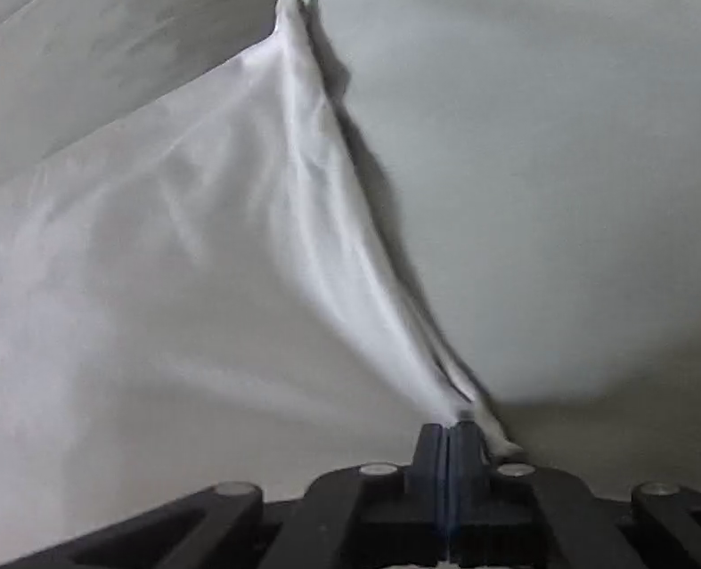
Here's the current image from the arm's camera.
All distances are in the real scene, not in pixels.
Euclidean the point at (457, 32)–the point at (617, 42) ... 5cm
the point at (457, 32) vs the point at (680, 284) nearer camera ... The point at (680, 284)
depth at the point at (132, 503) ... 18cm
